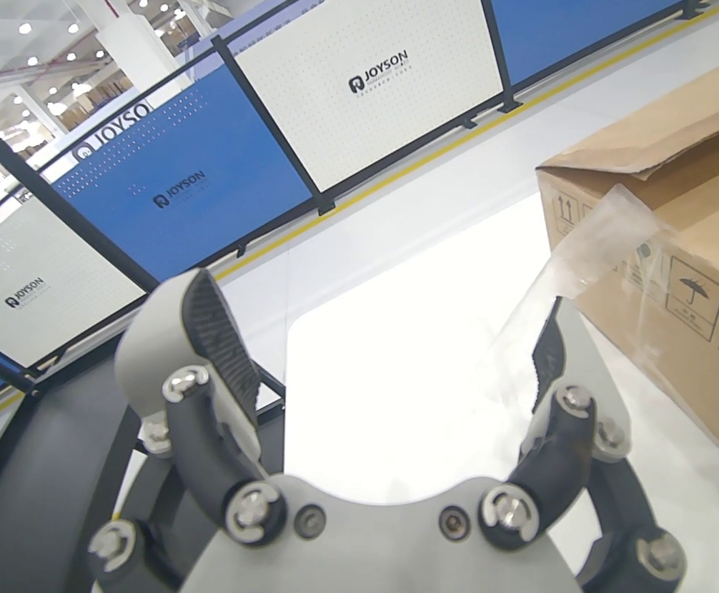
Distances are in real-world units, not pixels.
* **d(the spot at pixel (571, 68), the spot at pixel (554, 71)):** 18 cm
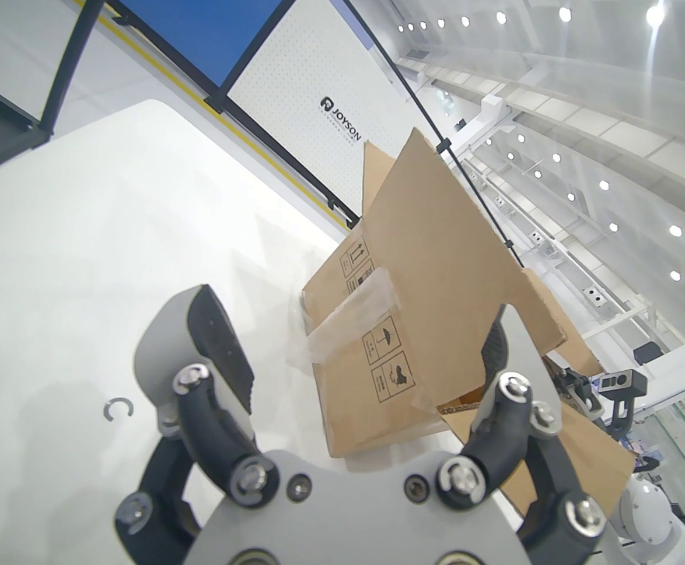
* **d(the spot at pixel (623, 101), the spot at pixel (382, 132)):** 597 cm
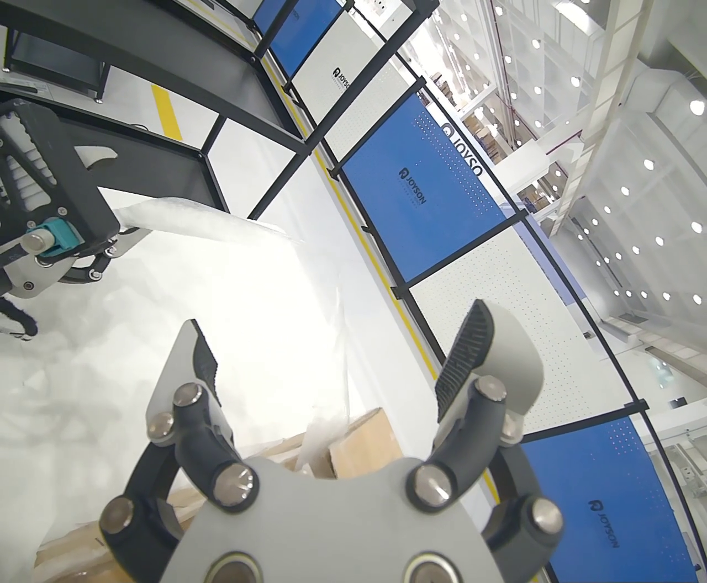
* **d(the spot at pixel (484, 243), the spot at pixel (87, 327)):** 224 cm
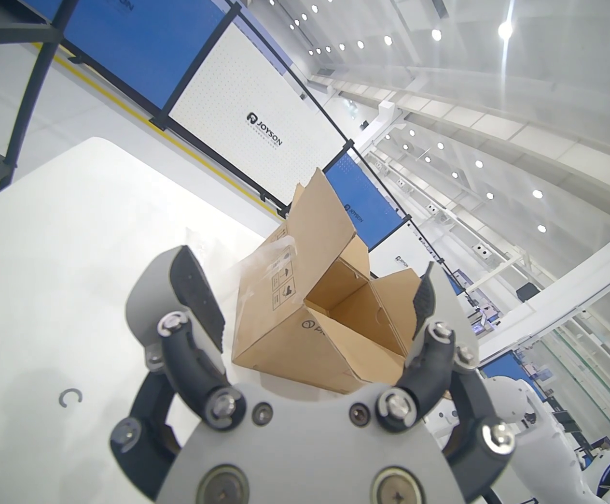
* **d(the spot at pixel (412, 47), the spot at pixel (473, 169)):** 393 cm
